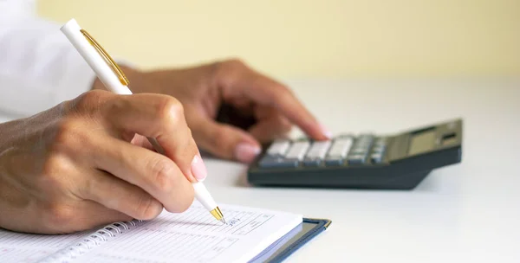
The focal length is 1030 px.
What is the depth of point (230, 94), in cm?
86.1
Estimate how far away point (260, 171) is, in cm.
72.5
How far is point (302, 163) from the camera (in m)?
0.726
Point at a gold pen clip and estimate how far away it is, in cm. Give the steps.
Position in the image: (107, 58)
Edges: (82, 29), (127, 85)
Size in pixels = √((127 - 82)² + (85 - 29)²) = 72 px
Actual size ≈ 4.0 cm
Depth = focal length · actual size / size in pixels = 1030 · 4.0 / 72 = 57.2 cm
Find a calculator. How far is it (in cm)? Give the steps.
Position in the image: (360, 158)
Edges: (249, 170), (460, 148)
Size in pixels = √((460 - 249)² + (170 - 148)²) = 212 px
Actual size ≈ 14.9 cm
Depth = focal length · actual size / size in pixels = 1030 · 14.9 / 212 = 72.4 cm
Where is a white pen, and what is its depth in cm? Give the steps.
Position in the image: (121, 88)
Edges: (68, 22), (224, 221)
Size in pixels = √((224 - 68)² + (221 - 22)²) = 253 px
Actual size ≈ 14.2 cm
Depth = focal length · actual size / size in pixels = 1030 · 14.2 / 253 = 57.8 cm
